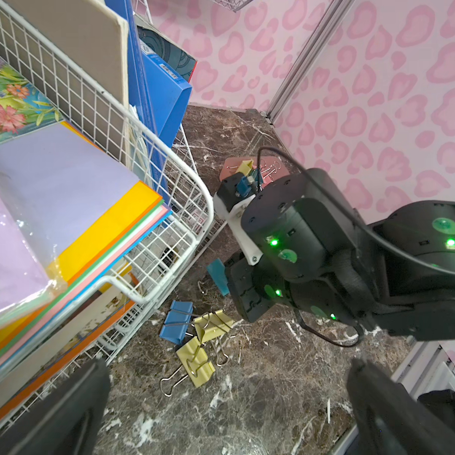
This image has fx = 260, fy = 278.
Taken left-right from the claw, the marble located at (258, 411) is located 4.1 centimeters to the right.
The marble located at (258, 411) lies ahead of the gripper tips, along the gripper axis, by 14.5 centimeters.
